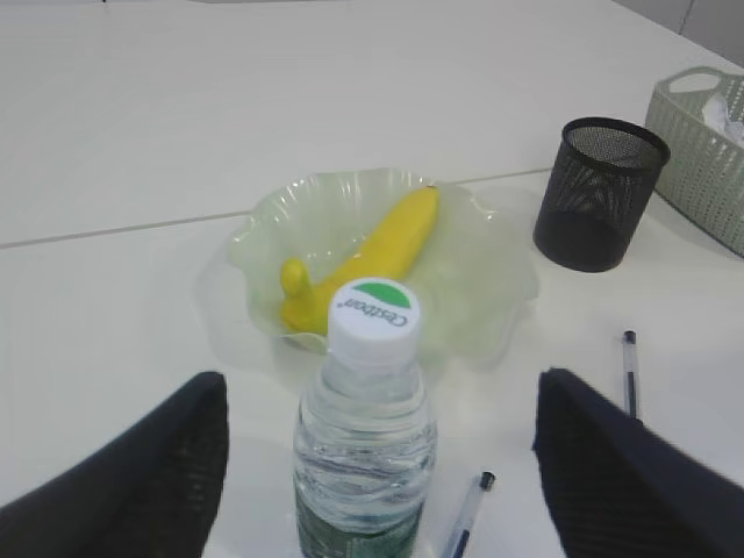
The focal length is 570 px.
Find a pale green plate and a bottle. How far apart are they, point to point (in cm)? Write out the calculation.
Pale green plate: at (473, 278), depth: about 44.9 cm
Bottle: at (365, 433), depth: about 20.5 cm
Offset across the image: about 9.4 cm
Depth offset = 44.9 - 20.5 = 24.4 cm
Total distance = sqrt(offset across the image^2 + depth offset^2) = sqrt(9.4^2 + 24.4^2) = 26.1 cm
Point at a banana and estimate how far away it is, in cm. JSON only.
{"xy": [391, 249], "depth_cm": 42.8}
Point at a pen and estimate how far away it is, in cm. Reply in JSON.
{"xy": [466, 520], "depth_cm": 32.0}
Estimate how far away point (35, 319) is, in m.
0.409
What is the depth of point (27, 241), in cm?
47.0
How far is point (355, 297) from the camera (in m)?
0.193
